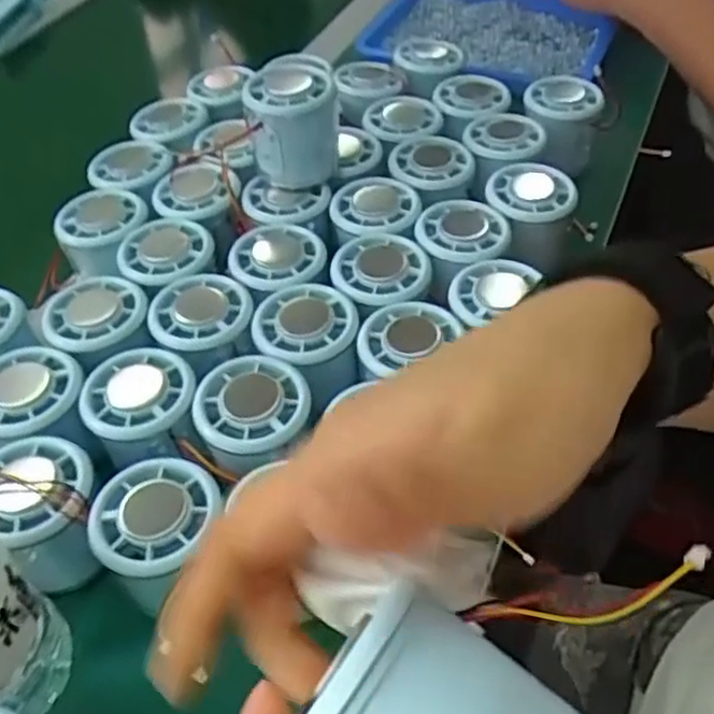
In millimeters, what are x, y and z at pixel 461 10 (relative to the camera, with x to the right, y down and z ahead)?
(104, -343, 728)

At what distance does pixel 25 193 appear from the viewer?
0.893 meters

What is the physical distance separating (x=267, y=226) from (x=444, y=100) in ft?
0.601

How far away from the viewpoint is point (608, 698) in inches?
18.65

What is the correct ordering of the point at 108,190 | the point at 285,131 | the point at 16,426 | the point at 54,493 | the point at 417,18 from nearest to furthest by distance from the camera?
the point at 54,493
the point at 16,426
the point at 285,131
the point at 108,190
the point at 417,18

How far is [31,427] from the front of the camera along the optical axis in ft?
1.190

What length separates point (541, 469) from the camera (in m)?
0.172

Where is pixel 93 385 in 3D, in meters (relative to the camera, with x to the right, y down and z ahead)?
(-0.135, 0.015, 0.376)

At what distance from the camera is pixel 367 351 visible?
1.262 feet

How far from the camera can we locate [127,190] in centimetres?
48.4

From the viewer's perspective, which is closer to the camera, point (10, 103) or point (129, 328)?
point (129, 328)

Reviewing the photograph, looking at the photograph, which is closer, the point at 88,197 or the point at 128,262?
the point at 128,262

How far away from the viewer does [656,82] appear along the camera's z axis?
26.10 inches

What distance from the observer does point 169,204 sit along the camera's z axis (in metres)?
0.484

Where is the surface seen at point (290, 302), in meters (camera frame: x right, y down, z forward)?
(-0.037, -0.030, 0.411)

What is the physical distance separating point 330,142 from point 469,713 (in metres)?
0.398

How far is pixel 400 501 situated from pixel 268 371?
24.1 centimetres

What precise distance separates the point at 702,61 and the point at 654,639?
43.4 centimetres

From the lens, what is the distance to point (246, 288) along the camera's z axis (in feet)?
1.378

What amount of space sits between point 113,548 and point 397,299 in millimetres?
194

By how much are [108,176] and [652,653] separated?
0.477 meters

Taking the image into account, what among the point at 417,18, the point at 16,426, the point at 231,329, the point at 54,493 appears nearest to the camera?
the point at 54,493

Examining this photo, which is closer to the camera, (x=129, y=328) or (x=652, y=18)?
(x=129, y=328)
